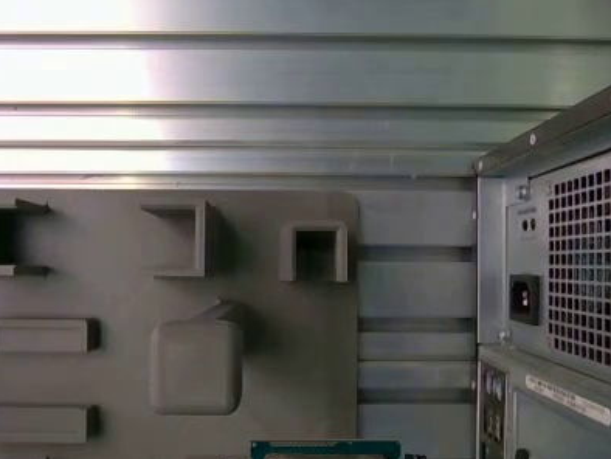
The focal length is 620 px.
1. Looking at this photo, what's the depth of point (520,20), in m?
0.355 m
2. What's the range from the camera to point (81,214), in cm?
33.6 cm
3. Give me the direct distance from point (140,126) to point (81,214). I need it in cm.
5.9 cm
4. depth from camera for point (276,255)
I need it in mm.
338 mm
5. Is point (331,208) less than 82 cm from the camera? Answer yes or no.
yes
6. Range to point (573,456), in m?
0.222 m
